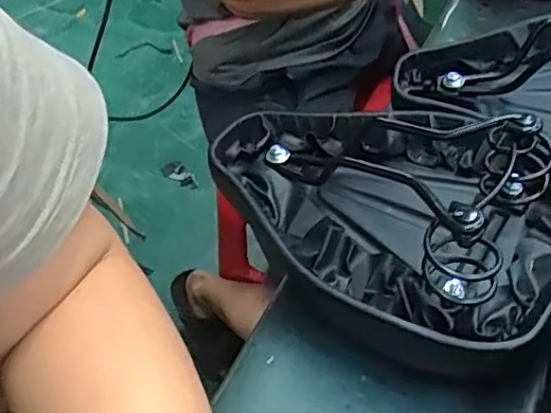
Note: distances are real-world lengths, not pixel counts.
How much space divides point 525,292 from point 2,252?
0.28m

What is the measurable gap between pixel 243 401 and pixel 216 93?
551 millimetres

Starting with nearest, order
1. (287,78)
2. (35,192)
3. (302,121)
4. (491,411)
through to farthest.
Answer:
1. (35,192)
2. (491,411)
3. (302,121)
4. (287,78)

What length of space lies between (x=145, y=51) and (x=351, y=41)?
1467mm

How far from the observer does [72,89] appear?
320mm

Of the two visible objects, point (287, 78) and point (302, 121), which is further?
point (287, 78)

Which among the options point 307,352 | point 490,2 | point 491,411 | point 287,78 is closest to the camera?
point 491,411

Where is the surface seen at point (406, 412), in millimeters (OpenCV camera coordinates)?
(82, 129, 390)

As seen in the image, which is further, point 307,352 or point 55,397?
point 307,352

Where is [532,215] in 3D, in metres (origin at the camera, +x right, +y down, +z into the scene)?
(0.173, 0.006, 0.414)

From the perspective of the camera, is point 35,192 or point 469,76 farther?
point 469,76

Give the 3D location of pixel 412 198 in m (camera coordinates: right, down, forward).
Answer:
(0.096, -0.006, 0.434)

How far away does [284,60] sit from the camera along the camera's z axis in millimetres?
831

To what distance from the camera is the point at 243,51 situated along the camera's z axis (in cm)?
85.6

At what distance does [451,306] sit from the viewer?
0.36 m

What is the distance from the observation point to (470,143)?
17.57 inches

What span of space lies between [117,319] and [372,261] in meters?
0.17

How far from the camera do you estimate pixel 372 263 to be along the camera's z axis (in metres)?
0.41

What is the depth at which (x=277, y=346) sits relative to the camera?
422mm

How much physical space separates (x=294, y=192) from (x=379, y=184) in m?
0.06

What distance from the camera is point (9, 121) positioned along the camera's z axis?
0.27 meters

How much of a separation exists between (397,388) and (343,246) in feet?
0.32

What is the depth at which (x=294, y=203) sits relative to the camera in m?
0.44
